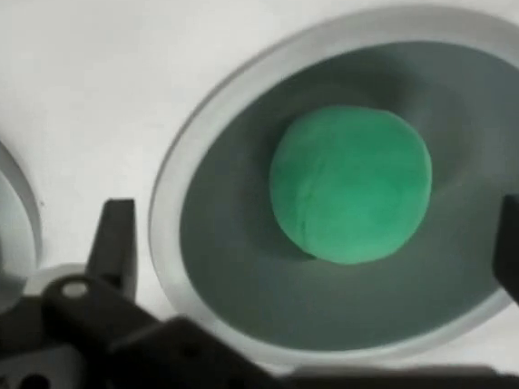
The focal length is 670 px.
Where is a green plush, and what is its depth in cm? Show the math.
Pixel: (351, 159)
Edge pixels: (269, 175), (429, 195)
Apparent size = √((429 - 269)² + (195 - 175)²) = 161 px
Actual size ≈ 6.3 cm
Depth = focal length · actual size / apparent size = 670 · 6.3 / 161 = 26.2 cm
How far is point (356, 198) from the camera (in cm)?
25.6
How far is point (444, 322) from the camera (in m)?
0.279
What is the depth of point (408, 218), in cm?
26.1
